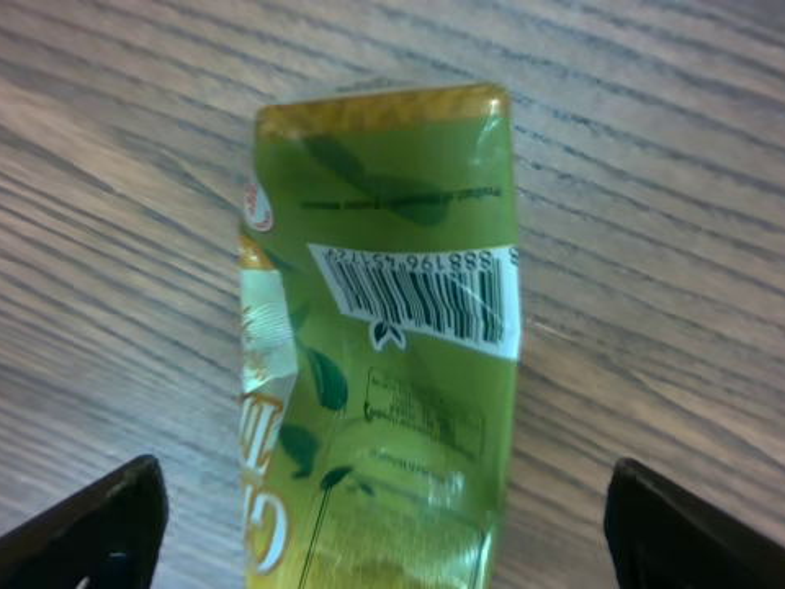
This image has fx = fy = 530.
Suppose you drive the end effector forward by 30 mm. Would you still come up short of the white barcode @ (444, 293)?
=> No
What's the spacing between the jaw tips and the pale green packet @ (381, 228), in mm?
=> Estimated at 46 mm.
What would it take, sideways and vertically, for the arm to point at the white barcode @ (444, 293), in mm?
=> 11 mm right and 33 mm up, roughly.
